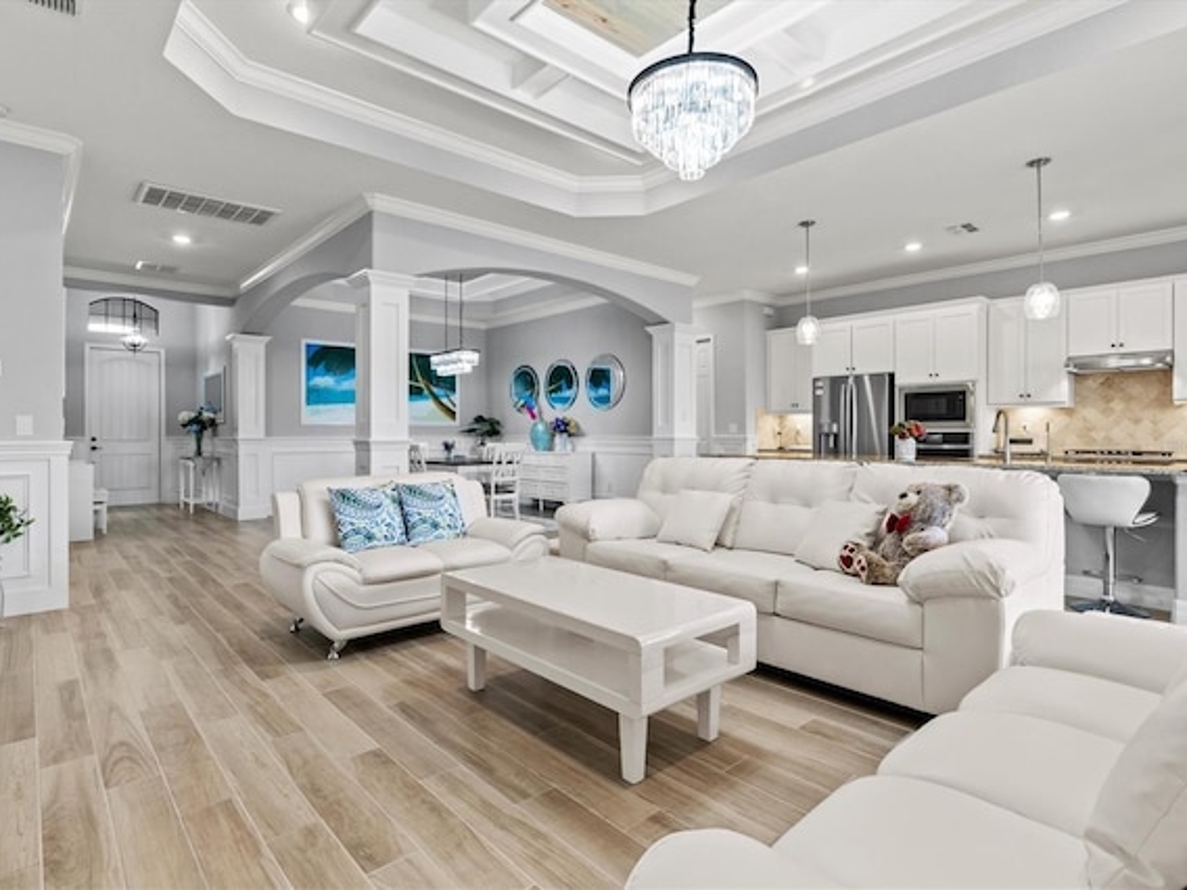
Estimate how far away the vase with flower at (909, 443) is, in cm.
495.7
